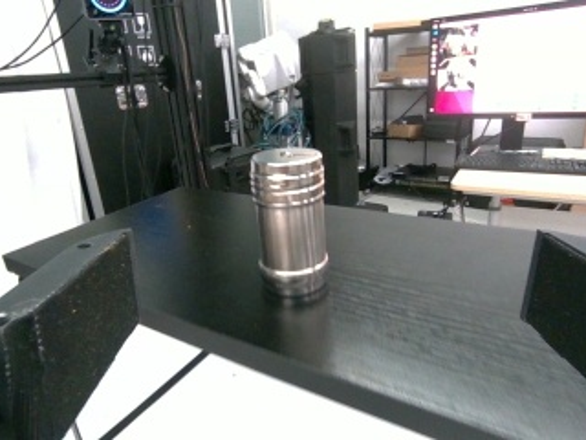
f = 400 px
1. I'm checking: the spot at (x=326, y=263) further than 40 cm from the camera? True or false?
False
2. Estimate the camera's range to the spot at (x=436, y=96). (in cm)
151.9
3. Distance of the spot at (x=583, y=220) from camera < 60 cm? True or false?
False
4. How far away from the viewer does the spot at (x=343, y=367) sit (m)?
0.174
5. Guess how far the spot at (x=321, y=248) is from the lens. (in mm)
231
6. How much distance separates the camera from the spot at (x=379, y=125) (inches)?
130.4
